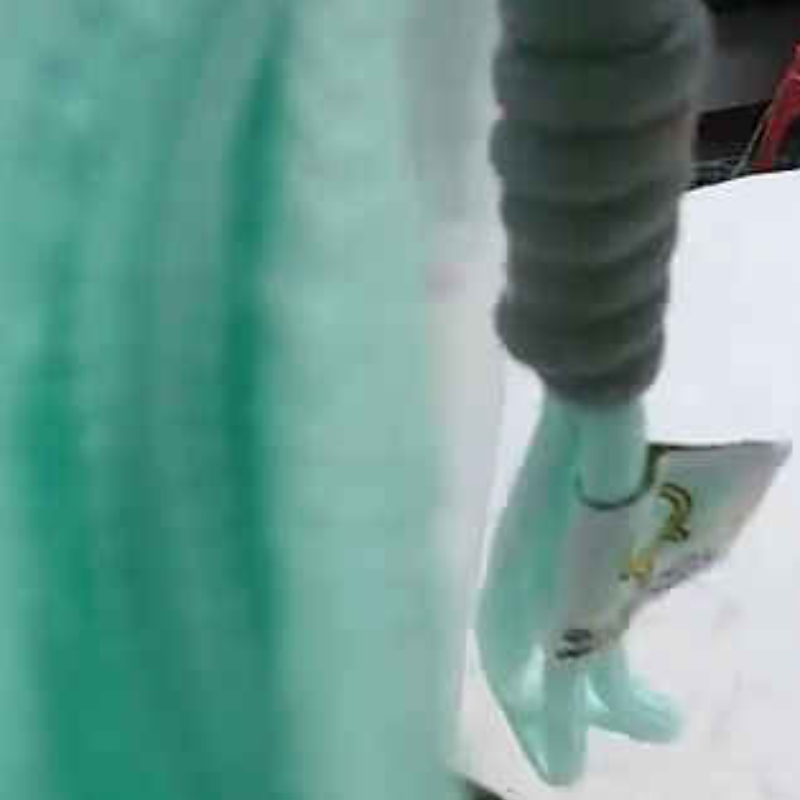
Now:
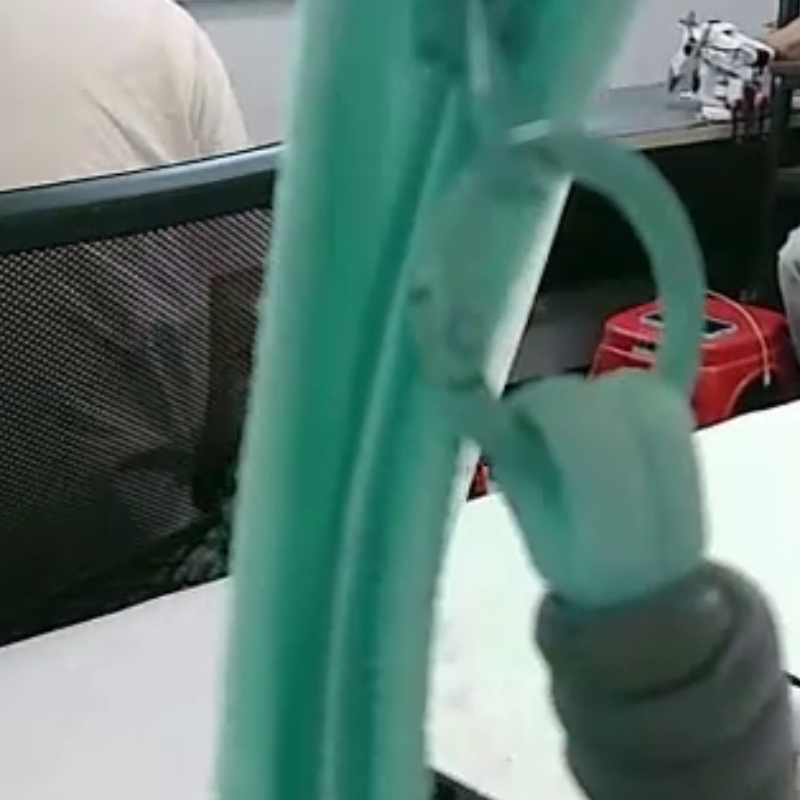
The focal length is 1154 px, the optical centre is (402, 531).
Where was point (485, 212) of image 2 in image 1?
moved
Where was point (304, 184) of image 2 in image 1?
moved
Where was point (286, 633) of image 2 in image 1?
moved
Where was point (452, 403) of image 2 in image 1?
moved
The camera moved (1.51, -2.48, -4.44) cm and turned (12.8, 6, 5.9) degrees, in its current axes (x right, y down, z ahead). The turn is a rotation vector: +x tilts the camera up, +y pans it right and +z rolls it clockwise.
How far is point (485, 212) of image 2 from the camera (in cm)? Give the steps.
Same point in image 1: it moved, so can't triangulate
Estimated depth: about 8.3 cm
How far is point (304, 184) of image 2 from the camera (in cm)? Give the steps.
Same point in image 1: it moved, so can't triangulate
Estimated depth: about 8.3 cm
